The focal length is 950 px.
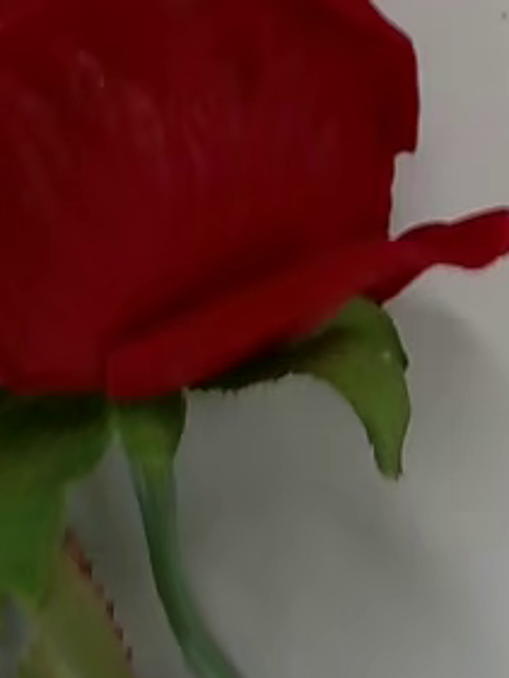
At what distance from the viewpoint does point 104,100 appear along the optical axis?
8.2 cm

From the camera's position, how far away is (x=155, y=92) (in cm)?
8.2

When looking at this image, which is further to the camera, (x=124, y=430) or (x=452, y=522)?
(x=452, y=522)

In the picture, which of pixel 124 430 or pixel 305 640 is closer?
pixel 124 430

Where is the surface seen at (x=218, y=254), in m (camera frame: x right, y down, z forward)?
(-0.003, -0.008, 0.091)

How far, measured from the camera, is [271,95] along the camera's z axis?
0.281 ft

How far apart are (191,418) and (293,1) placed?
0.078 metres

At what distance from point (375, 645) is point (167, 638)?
31 millimetres

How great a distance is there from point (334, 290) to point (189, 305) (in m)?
0.014

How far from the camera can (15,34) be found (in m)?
0.079

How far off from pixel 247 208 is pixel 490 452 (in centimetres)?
6.8

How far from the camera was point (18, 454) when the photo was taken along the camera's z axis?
10.7cm

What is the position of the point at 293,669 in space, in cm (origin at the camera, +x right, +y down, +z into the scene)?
(0.6, 4.9, 14.7)

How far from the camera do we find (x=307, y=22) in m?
0.085

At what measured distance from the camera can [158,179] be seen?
0.281ft

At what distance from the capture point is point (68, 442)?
0.109 metres

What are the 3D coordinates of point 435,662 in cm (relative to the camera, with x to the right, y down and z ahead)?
(2.6, 4.7, 14.4)

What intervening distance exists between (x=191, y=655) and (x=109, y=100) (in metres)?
0.096

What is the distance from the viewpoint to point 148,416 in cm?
10.6
